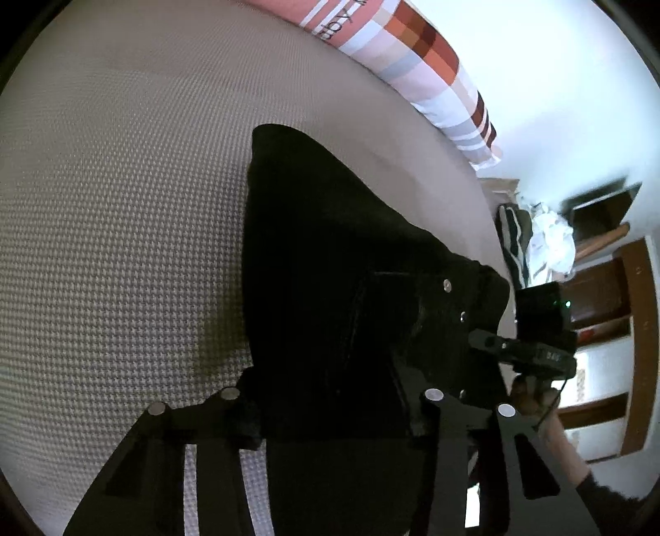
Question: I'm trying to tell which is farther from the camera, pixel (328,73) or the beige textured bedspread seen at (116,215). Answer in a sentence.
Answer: Measured from the camera, the farther of pixel (328,73) and the beige textured bedspread seen at (116,215) is pixel (328,73).

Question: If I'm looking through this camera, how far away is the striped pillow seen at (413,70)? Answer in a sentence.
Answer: Measured from the camera, the striped pillow seen at (413,70) is 11.7 inches away.

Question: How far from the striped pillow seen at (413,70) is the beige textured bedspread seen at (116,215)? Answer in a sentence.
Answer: The beige textured bedspread seen at (116,215) and the striped pillow seen at (413,70) sit about 17.8 inches from each other.

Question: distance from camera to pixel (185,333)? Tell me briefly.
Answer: Along the camera's viewing axis, pixel (185,333) is 3.8 inches out.

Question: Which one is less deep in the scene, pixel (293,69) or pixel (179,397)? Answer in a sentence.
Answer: Looking at pixel (293,69) and pixel (179,397), the camera sits closer to pixel (179,397).

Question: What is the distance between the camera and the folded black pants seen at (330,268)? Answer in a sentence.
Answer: Along the camera's viewing axis, the folded black pants seen at (330,268) are 4.4 inches out.

